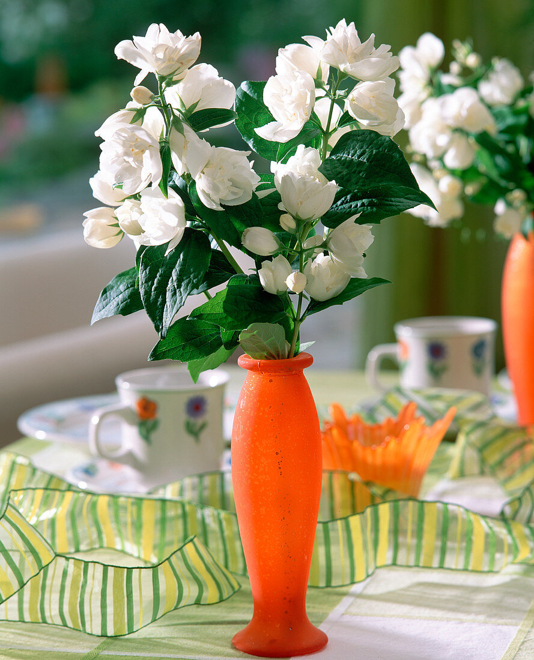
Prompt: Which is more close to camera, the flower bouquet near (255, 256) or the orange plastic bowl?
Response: The flower bouquet.

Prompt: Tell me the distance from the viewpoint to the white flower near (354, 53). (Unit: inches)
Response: About 29 inches.

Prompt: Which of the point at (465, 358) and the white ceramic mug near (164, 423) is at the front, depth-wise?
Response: The white ceramic mug near (164, 423).

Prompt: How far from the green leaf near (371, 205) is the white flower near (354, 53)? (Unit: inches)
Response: About 3 inches.

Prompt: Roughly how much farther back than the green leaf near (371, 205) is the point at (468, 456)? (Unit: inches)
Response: About 14 inches.

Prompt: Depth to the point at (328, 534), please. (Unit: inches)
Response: About 35 inches.

